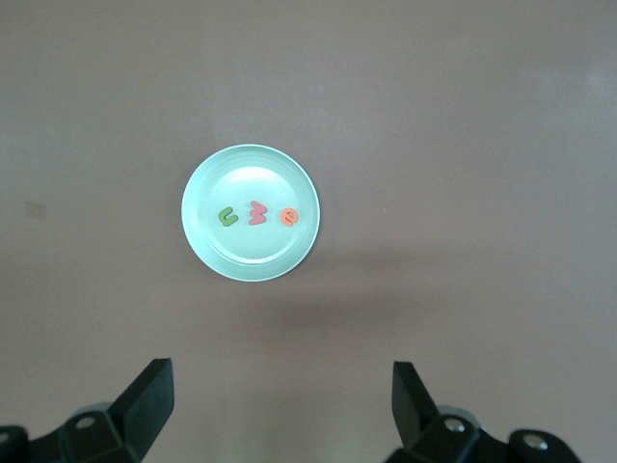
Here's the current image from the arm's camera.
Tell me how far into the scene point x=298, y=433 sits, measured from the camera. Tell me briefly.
Somewhere near 61.3 cm.
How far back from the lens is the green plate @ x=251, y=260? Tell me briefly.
About 56.2 cm from the camera.
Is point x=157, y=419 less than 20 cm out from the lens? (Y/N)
Y.
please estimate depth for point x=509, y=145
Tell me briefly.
Somewhere near 54.5 cm.
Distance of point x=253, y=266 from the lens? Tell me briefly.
Looks like 55.9 cm.
